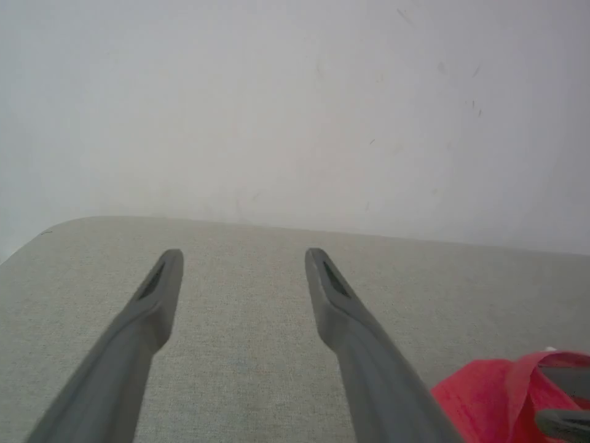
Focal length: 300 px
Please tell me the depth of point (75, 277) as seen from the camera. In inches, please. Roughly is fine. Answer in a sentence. From where the picture was taken, point (75, 277) is about 12 in away.
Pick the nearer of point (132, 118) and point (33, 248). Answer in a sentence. For point (132, 118) versus point (33, 248), closer to the camera is point (33, 248).
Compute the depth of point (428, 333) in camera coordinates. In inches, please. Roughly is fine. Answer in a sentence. Along the camera's viewing axis, point (428, 333) is 12 in out.
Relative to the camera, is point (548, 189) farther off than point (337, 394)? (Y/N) Y
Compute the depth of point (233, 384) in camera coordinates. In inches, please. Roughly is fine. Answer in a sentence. The distance from the camera to point (233, 384) is 9 in.
